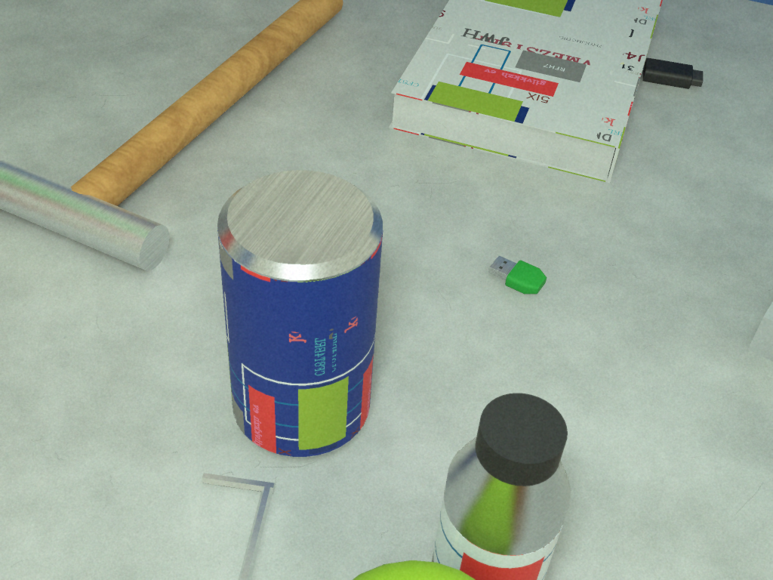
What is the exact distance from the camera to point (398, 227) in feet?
1.868

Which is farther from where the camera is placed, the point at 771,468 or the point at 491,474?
the point at 771,468

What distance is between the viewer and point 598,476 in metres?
0.452

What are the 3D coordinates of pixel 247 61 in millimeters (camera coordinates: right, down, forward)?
(-92, -152, 643)

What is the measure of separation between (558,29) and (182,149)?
0.924 feet

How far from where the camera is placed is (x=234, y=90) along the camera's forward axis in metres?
0.630

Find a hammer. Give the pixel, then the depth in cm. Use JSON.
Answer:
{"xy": [152, 149], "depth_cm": 57.3}

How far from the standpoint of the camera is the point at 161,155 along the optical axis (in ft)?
1.897

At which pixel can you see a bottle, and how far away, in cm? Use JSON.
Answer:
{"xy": [506, 493], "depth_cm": 33.2}

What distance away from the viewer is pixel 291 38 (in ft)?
2.219

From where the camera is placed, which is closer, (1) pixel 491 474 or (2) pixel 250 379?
(1) pixel 491 474

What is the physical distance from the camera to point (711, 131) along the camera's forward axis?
660mm

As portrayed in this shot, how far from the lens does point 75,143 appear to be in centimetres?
60.9

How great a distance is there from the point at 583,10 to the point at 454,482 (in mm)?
471

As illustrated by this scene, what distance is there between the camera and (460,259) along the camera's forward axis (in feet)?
1.814

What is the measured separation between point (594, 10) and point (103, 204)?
1.284ft

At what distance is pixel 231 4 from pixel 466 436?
431mm

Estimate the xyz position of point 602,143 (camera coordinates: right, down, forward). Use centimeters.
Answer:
(13.2, -9.0, 59.5)

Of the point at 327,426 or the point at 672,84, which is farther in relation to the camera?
the point at 672,84
